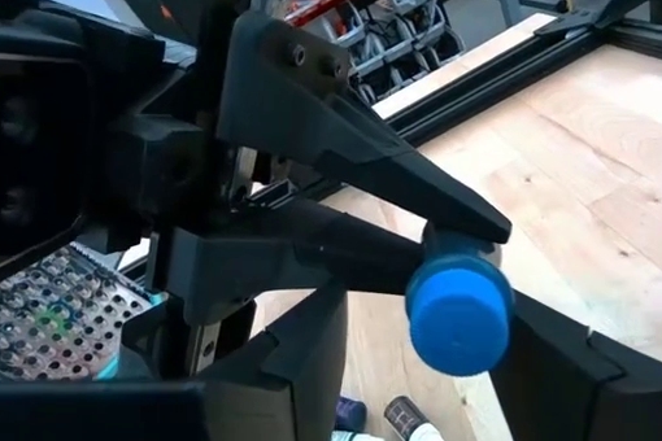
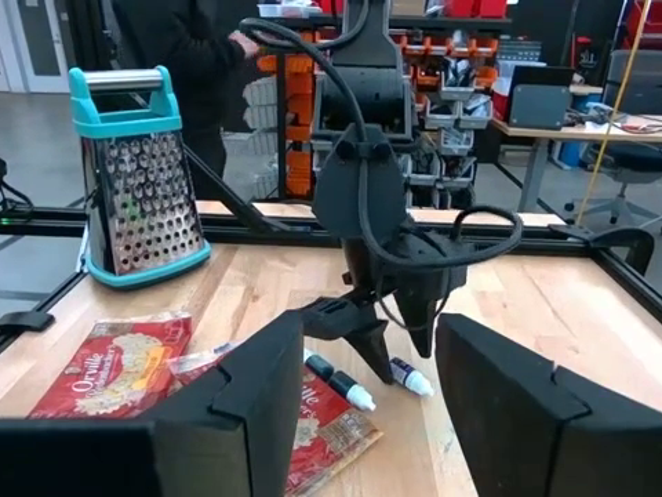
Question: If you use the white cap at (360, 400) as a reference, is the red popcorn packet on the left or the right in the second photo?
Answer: left

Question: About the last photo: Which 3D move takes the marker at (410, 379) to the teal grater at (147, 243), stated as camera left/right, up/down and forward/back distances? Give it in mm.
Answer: 304mm to the left; 130mm up; 139mm forward

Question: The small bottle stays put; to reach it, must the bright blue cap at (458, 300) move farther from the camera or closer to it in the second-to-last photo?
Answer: farther

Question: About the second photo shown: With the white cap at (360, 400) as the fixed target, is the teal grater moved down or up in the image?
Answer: down

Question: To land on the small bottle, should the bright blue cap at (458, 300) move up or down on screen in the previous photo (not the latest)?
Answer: down

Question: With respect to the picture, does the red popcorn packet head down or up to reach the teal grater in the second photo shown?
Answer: up

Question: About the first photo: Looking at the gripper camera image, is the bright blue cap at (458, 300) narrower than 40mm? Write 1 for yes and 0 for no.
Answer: 1

